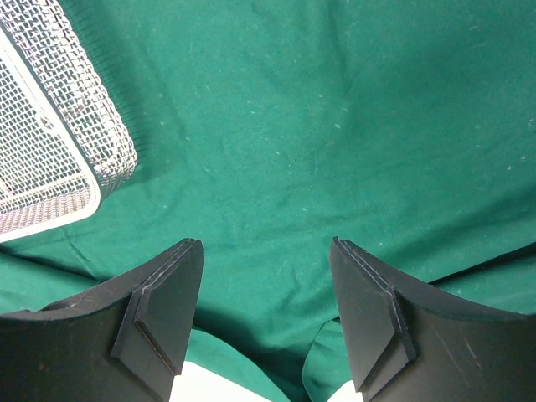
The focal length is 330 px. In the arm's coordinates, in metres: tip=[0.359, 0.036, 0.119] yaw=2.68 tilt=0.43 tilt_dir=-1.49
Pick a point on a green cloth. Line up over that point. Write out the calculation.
Green cloth: at (295, 125)
Spot straight below the gripper: (296, 154)
Gap right in the image ≈ -0.002 m
Gap up in the image ≈ 0.022 m
Image right, in the arm's axes = (cos(yaw), sin(yaw)) = (cos(2.68), sin(2.68)) = (-0.895, 0.445)
Image up, in the arm's axes = (-sin(yaw), cos(yaw)) = (-0.445, -0.895)
Move = gap right · image right + gap up · image up = -0.002 · (-0.895, 0.445) + 0.022 · (-0.445, -0.895) = (-0.008, -0.021) m
Target = tip + move = (0.359, 0.036) + (-0.008, -0.021) = (0.351, 0.015) m
Distance to move = √((-0.008)² + (-0.021)²) = 0.022 m
Lined up to begin with (within 0.02 m)? 0.022 ≥ 0.02, so no
